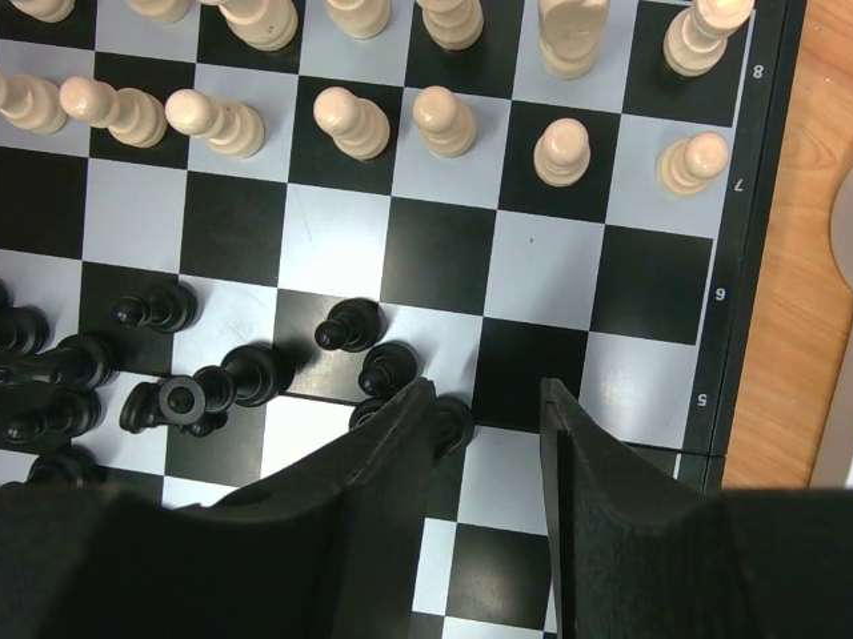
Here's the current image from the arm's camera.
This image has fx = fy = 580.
Determine how far the end effector tips are from the black pawn at pixel <163, 312>. In centimeters, please. 9.9 cm
Would you say the board at pixel <579, 285> is left or right of the gripper? right
Tell me the along-axis distance from the gripper's tips to the board at pixel <579, 285>. In centimeters, please. 3.5 cm
